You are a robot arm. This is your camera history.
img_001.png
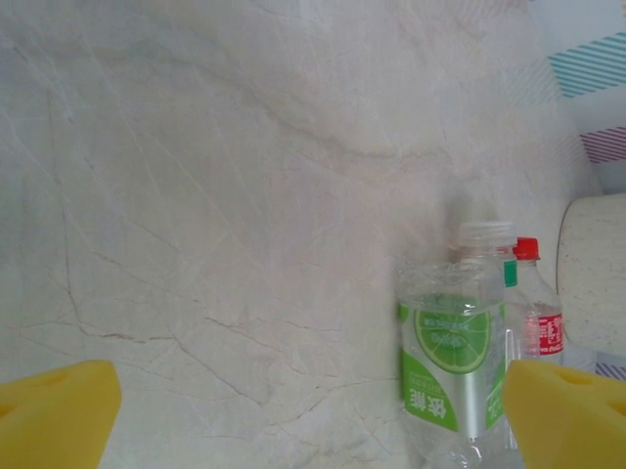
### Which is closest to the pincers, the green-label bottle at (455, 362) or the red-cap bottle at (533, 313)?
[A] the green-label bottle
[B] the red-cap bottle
[A]

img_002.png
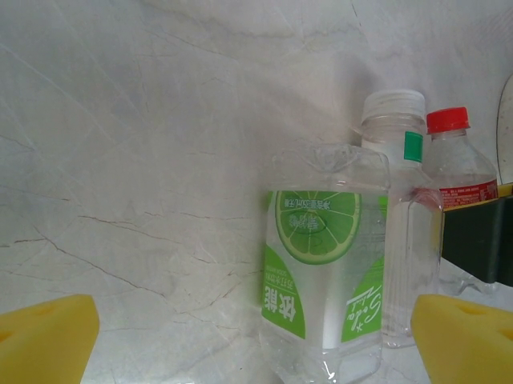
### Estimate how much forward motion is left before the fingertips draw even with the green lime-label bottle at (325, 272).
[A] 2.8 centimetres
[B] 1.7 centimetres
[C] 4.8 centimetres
[C]

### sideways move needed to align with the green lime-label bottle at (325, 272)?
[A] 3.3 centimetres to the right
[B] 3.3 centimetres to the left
[A]

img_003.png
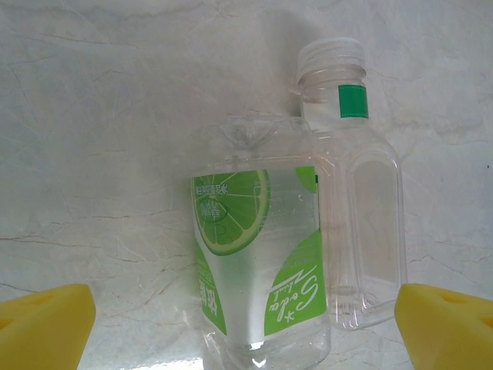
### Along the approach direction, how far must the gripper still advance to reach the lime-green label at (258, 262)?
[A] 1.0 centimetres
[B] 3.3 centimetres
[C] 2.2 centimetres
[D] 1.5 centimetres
[B]

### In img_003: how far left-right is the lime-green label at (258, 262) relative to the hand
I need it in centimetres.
0.6 centimetres to the right

